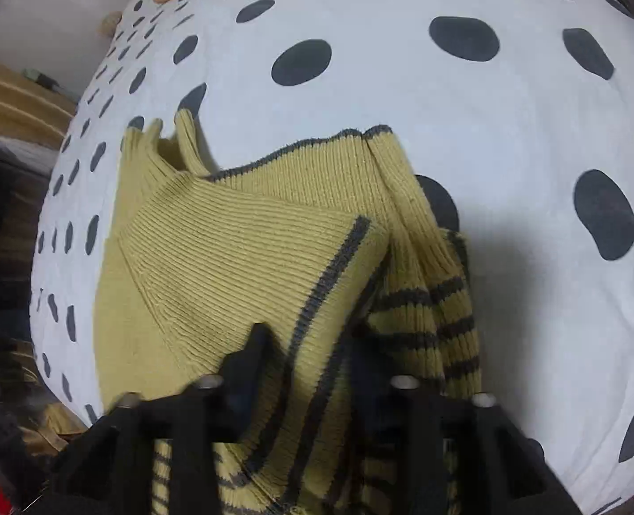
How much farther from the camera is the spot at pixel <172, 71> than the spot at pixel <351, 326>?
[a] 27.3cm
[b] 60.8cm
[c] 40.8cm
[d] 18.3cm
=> [d]
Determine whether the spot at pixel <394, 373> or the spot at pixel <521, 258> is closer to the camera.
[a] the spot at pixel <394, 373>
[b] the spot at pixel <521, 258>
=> [a]
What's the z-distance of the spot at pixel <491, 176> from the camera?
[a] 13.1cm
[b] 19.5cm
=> [a]
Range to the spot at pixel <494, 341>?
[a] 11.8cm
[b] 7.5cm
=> [a]
